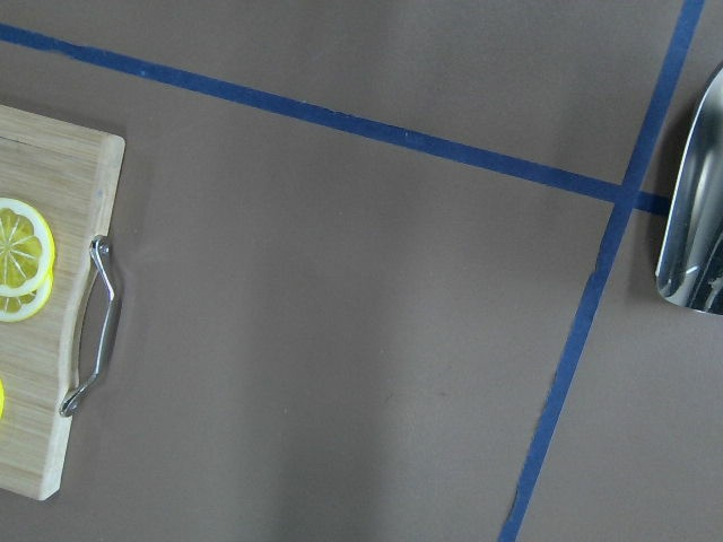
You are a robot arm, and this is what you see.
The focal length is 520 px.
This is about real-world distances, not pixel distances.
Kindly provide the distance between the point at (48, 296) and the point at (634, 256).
34.1 cm

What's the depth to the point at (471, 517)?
31.6 cm

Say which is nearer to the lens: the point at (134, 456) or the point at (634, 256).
the point at (634, 256)

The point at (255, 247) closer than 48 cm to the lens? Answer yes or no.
yes

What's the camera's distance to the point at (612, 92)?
27.9 cm

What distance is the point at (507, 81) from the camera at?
28.5 cm

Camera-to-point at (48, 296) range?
31.5 cm

